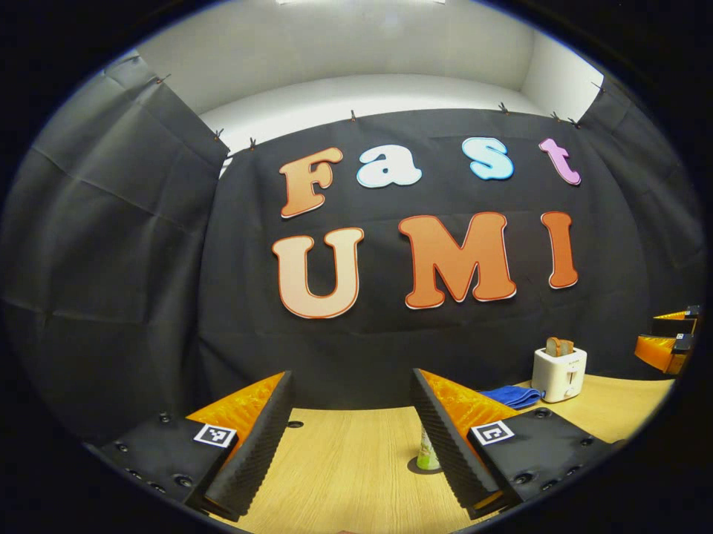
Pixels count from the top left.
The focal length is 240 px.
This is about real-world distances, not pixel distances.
Q: Work out how far the point at (145, 275) is from the point at (487, 222).
A: About 108.1 cm.
Q: Depth reading at the point at (471, 222)?
A: About 65.6 cm.
Q: What depth does the camera see the point at (209, 311) at?
A: About 70.9 cm.
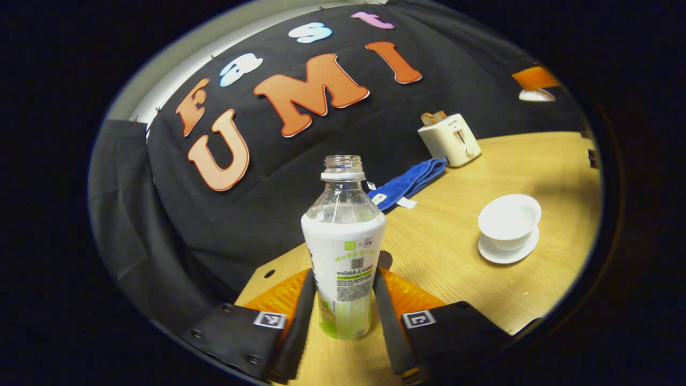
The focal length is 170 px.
Q: Work out how far the point at (308, 94) is from the point at (349, 90).
A: About 14.3 cm.
Q: Depth reading at the point at (355, 78)?
A: About 48.4 cm.
Q: What depth does the camera see the point at (206, 258) at?
A: About 56.2 cm.
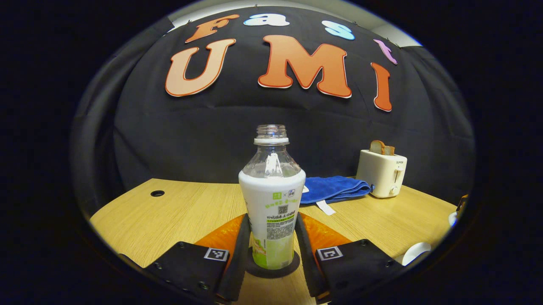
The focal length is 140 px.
Q: Work out how far the point at (216, 211) is from the point at (292, 153).
A: About 30.9 cm.
Q: Depth reading at the point at (261, 133)?
A: About 10.1 cm.
Q: What depth does the camera see the point at (216, 211) at?
A: About 28.7 cm.
